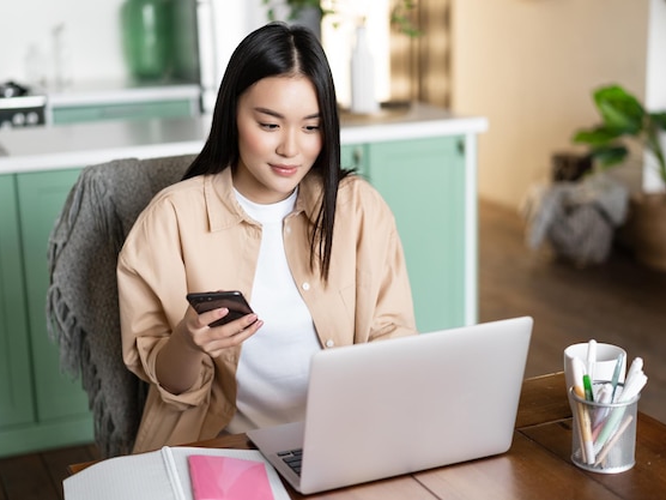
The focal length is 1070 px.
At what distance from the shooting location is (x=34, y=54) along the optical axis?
17.7 ft

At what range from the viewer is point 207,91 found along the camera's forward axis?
16.9ft

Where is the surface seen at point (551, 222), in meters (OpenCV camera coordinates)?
(1.02, -0.13, 4.97)

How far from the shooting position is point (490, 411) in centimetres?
143

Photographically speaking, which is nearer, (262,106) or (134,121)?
(262,106)

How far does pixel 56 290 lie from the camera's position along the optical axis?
207 cm

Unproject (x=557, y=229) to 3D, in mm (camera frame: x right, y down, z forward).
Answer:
(1043, -95, 4957)

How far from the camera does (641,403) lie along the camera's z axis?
3341 millimetres

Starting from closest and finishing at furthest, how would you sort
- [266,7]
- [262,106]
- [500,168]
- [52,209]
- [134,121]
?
[262,106] → [52,209] → [134,121] → [266,7] → [500,168]

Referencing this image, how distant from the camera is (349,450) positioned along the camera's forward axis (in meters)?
1.36

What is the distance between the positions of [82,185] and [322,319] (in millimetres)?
557

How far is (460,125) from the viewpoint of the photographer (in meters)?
3.40

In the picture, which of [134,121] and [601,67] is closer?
[134,121]

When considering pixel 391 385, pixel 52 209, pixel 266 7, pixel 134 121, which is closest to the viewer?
pixel 391 385

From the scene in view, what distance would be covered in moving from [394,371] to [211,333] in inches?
13.1

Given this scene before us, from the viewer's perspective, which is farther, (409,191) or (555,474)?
(409,191)

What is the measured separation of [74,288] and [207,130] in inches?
52.3

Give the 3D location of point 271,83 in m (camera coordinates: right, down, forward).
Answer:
(-0.10, -0.27, 1.72)

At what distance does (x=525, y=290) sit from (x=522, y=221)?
1360mm

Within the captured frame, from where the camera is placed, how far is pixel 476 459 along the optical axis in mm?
1461

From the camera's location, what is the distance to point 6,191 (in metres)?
2.90

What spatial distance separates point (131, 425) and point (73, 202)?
1.45ft

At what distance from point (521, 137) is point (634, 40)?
1162 millimetres
